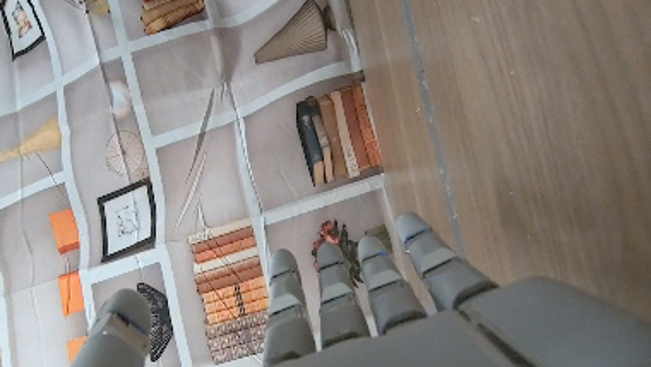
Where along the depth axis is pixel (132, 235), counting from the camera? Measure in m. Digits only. 0.57
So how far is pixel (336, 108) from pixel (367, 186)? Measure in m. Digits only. 0.12
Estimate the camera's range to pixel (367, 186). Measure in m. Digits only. 0.58
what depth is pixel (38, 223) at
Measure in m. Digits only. 0.58
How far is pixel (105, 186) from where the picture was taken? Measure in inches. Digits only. 23
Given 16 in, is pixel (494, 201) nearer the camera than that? Yes.
